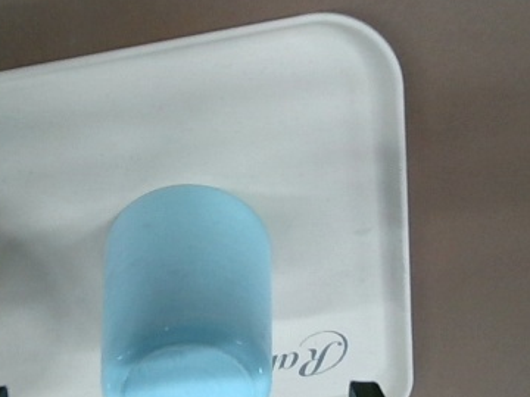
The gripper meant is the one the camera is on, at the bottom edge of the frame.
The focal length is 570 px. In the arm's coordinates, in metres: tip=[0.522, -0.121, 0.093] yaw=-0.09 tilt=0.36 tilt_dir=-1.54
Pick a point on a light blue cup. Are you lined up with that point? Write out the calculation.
Light blue cup: at (189, 274)
Where the gripper would land: (182, 366)
Error right in the image ≈ 0.003 m
Error up in the image ≈ 0.012 m
Image right, in the arm's axes = (cos(yaw), sin(yaw)) = (cos(-0.09), sin(-0.09)) = (0.996, -0.090)
Image up, in the arm's axes = (-sin(yaw), cos(yaw)) = (0.090, 0.996)
Move = error right × image right + error up × image up = 0.003 × (0.996, -0.090) + 0.012 × (0.090, 0.996) = (0.004, 0.012) m
Goal = tip + move = (0.522, -0.121) + (0.004, 0.012) = (0.526, -0.109) m
Distance to move = √(0.004² + 0.012²) = 0.013 m
Lined up (within 0.02 m)? 0.013 < 0.02, so yes
